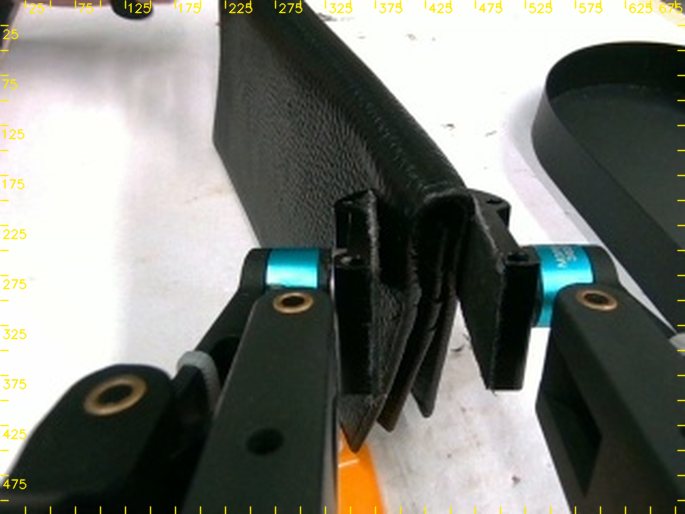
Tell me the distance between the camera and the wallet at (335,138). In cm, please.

Close to 13.1 cm.

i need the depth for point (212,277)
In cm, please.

Looks like 19.8 cm.

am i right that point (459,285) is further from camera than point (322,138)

No.

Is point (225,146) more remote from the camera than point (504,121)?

No.

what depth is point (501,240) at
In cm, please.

Maybe 8.7 cm.

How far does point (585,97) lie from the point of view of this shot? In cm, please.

About 28.2 cm.

